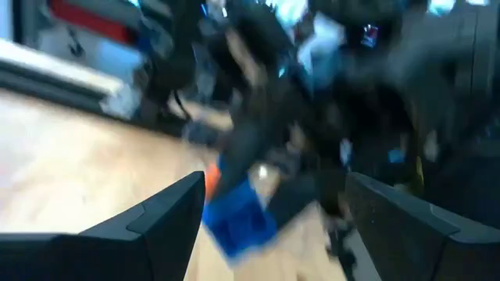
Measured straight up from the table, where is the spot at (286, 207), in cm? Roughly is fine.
20 cm
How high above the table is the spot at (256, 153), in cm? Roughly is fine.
22 cm
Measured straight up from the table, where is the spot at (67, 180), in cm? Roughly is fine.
0 cm
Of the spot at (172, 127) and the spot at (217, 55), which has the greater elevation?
The spot at (217, 55)
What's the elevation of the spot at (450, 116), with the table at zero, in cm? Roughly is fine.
28 cm
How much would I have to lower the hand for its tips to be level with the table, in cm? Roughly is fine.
23 cm
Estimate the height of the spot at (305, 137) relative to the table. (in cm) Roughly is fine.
23 cm
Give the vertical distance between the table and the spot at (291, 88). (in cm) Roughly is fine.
26 cm
